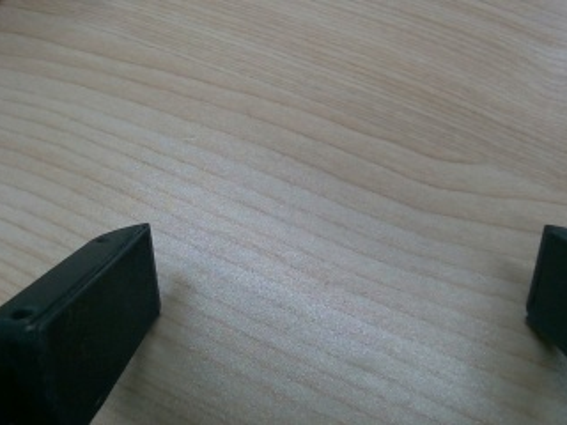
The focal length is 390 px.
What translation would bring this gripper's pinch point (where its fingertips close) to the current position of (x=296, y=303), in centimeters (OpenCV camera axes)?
(-1.2, 1.7, -0.4)

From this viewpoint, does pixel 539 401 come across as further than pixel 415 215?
No

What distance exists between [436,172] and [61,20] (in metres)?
0.16

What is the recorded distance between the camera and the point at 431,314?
10.4cm

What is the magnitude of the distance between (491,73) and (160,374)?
14.8 centimetres

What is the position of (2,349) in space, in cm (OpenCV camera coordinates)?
(-3.8, 1.9, 5.4)

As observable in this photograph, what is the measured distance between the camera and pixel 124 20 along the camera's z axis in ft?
0.51

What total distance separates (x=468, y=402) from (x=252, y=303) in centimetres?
6.2

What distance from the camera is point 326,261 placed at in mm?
112

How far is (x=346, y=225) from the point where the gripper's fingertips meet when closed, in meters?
0.007

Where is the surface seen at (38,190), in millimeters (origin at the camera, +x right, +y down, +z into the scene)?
(-78, -7, 127)

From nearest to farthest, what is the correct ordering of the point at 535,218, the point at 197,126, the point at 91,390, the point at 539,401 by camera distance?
the point at 91,390
the point at 539,401
the point at 535,218
the point at 197,126

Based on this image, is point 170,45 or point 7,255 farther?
point 170,45

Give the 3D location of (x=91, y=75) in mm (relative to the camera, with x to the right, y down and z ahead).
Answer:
(-71, -51, 146)

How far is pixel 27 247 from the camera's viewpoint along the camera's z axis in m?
0.12

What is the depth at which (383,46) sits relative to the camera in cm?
14.5

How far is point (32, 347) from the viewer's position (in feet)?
0.18

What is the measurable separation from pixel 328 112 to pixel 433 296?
0.230 ft

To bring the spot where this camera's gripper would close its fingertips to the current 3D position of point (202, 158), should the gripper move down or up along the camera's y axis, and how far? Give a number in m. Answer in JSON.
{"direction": "up", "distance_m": 0.026}

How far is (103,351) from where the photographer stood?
6.8 centimetres

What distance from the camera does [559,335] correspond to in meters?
0.08

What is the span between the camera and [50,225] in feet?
0.40

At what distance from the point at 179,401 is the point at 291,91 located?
10.4 centimetres

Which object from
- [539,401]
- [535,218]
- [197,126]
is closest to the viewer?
[539,401]

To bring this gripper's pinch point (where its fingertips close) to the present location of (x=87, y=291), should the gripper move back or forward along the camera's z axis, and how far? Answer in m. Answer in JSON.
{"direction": "back", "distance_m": 0.047}

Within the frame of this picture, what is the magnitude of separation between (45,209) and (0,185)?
19 mm

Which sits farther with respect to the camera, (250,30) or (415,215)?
(250,30)
